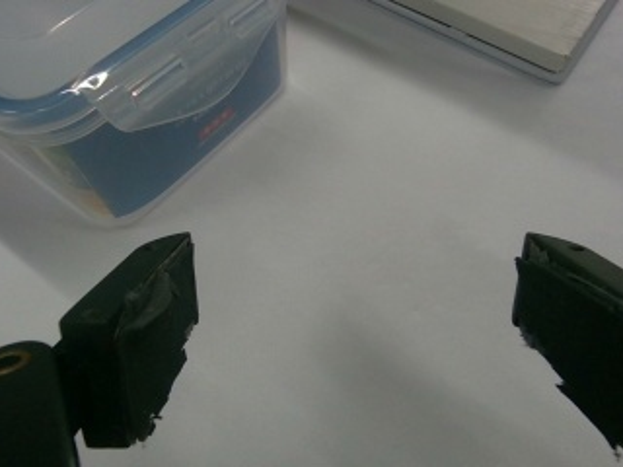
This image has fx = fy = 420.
Prompt: Locate any box with one point.
Response: (90,88)

